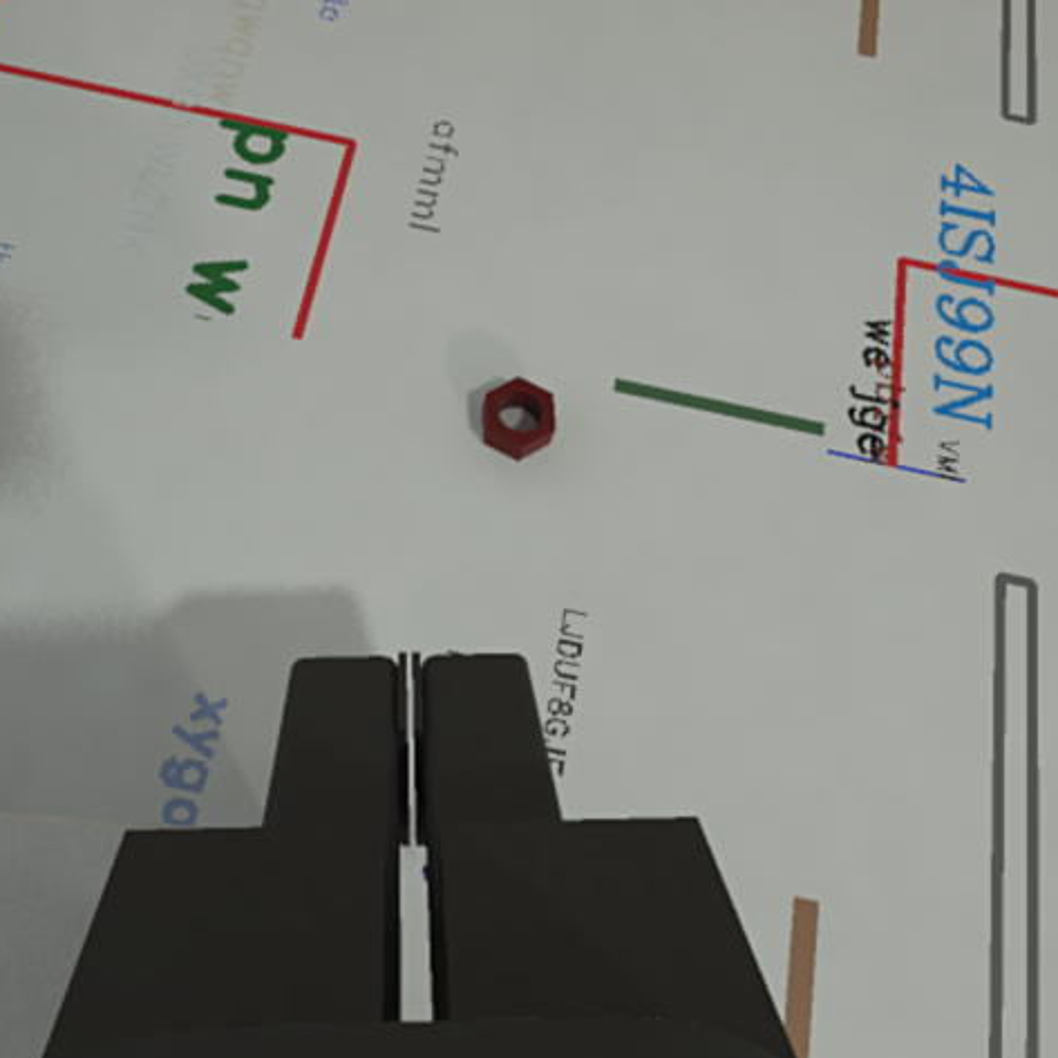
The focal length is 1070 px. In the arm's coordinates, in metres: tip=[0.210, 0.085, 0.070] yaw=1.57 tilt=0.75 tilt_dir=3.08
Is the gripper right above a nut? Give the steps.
Nut: pixel (526, 401)
Going straight down, the gripper lands at: (395, 759)
Error right in the picture ≈ 0.025 m
Error up in the picture ≈ 0.067 m
Picture right, in the arm's axes = (cos(yaw), sin(yaw)) = (cos(1.57), sin(1.57)) = (0.001, 1.000)
Picture up, in the arm's axes = (-sin(yaw), cos(yaw)) = (-1.000, 0.001)
Move = error right * picture right + error up * picture up = 0.025 * (0.001, 1.000) + 0.067 * (-1.000, 0.001) = (-0.067, 0.025) m
Target = tip + move = (0.210, 0.085) + (-0.067, 0.025) = (0.143, 0.110) m
Length of the move = sqrt((-0.067)^2 + 0.025^2) = 0.072 m
Lined up (within 0.02 m)? 0.072 >= 0.02, so no
